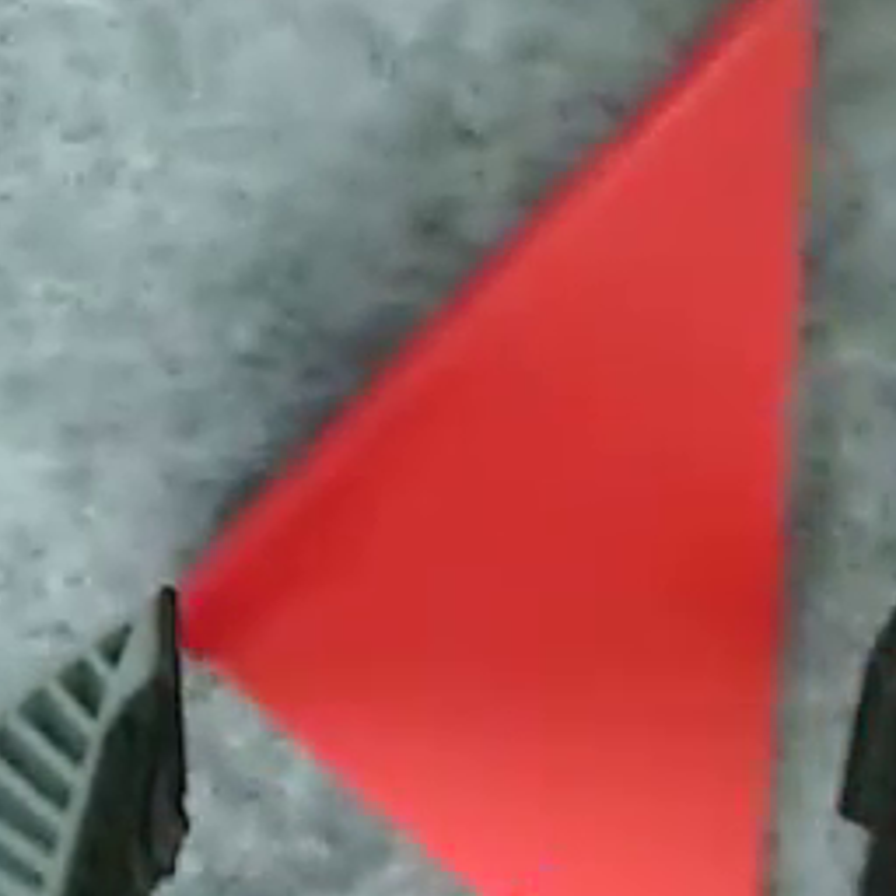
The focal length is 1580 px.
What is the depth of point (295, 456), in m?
0.135
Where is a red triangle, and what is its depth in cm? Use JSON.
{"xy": [505, 596], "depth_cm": 13.2}
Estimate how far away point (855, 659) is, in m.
0.141
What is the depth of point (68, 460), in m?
0.136
